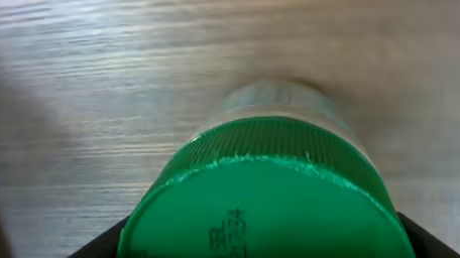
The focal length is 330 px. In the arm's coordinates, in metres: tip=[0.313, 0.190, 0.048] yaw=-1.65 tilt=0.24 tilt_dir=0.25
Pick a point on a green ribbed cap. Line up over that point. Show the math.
Green ribbed cap: at (265, 205)
Where the gripper would land: (266, 228)
Error right in the picture ≈ 0.001 m
Error up in the picture ≈ 0.021 m
Picture right, in the arm's axes = (cos(yaw), sin(yaw)) = (cos(-1.65), sin(-1.65)) = (-0.079, -0.997)
Picture up, in the arm's axes = (-sin(yaw), cos(yaw)) = (0.997, -0.079)
Move = error right · picture right + error up · picture up = 0.001 · (-0.079, -0.997) + 0.021 · (0.997, -0.079) = (0.021, -0.003) m
Goal = tip + move = (0.313, 0.190) + (0.021, -0.003) = (0.334, 0.187) m
Length of the move = √(0.021² + (-0.003)²) = 0.021 m
Lined up before the move (within 0.02 m)? 0.021 ≥ 0.02, so no
